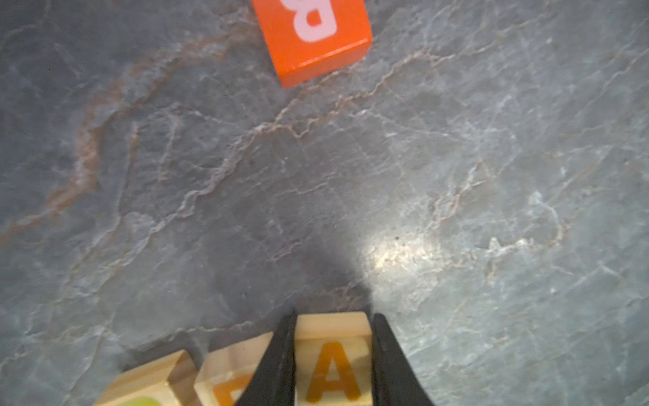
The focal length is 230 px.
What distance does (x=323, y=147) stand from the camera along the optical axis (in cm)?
8.5

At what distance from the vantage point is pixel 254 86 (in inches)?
3.09

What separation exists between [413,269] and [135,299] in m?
0.114

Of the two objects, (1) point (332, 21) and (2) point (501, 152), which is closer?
(1) point (332, 21)

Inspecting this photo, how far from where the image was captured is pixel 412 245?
0.096 m

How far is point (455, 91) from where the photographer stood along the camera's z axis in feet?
0.280

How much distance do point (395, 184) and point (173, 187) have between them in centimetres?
8.4

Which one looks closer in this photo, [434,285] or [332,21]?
[332,21]

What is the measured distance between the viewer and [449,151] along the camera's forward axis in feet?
0.294

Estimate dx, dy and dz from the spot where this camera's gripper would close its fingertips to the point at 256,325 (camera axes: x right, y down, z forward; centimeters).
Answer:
(-3.0, -0.1, 0.1)

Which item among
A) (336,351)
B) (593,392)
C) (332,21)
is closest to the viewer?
(332,21)

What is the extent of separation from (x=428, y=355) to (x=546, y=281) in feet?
0.211

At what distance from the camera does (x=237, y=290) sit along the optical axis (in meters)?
0.092

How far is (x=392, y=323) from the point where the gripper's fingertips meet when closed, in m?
0.031

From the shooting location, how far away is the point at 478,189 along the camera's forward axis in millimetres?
94

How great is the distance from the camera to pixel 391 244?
95mm

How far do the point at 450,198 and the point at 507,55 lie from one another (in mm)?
53

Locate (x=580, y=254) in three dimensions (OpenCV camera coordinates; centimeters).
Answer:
(11.9, 2.4, 10.5)

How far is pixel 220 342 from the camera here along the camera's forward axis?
96 mm

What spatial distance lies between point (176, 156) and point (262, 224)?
1.48 inches

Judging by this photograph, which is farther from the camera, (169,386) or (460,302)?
(460,302)

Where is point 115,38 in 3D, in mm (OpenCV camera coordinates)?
(-67, -48, 72)

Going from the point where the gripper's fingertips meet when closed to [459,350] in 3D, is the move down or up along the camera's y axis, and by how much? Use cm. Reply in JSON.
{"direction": "down", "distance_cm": 1.7}

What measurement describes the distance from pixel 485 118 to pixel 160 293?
5.62 inches

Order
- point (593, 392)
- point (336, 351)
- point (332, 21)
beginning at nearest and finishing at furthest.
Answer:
point (332, 21), point (336, 351), point (593, 392)

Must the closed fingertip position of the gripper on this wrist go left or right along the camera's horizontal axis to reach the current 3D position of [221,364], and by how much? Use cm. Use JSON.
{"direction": "left", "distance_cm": 4.0}

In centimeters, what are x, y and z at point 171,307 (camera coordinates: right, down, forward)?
(-6.2, 4.0, 9.1)
